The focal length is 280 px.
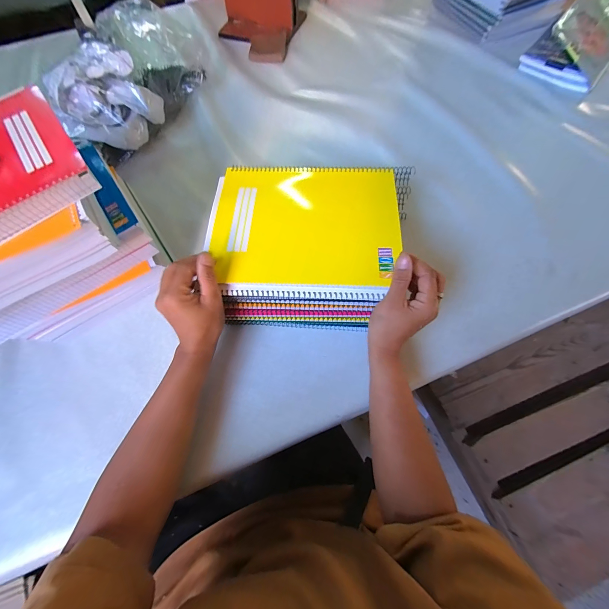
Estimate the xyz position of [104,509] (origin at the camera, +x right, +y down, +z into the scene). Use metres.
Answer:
(-0.191, 0.196, 0.269)

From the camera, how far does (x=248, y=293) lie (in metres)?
0.349

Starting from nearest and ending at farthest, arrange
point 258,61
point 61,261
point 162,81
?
point 61,261, point 162,81, point 258,61

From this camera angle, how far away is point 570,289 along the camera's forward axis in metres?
0.418

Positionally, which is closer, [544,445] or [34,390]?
[34,390]

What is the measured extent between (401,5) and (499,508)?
1.746 m

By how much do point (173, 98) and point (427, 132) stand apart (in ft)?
1.787

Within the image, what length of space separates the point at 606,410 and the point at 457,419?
0.472 m

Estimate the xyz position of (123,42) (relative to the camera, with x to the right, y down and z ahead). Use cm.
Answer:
(-35.2, -51.1, 55.1)

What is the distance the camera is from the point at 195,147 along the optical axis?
57.7 centimetres

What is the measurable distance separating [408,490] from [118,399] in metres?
0.379

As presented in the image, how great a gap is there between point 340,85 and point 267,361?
69.6cm

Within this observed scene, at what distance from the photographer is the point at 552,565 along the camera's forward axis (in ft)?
2.482

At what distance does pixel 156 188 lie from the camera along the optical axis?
51.6cm

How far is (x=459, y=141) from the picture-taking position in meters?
0.578

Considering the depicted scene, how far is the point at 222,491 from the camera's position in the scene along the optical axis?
48.6cm

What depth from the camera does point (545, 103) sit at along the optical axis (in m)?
0.608

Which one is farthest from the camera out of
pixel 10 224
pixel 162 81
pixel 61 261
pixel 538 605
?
pixel 162 81

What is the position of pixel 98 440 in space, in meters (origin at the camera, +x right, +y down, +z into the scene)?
(-0.264, 0.174, 0.362)

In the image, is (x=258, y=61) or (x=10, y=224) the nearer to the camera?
(x=10, y=224)

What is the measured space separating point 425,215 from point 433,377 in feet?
0.947

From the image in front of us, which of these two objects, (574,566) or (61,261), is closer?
(61,261)

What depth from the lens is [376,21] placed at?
81.4cm
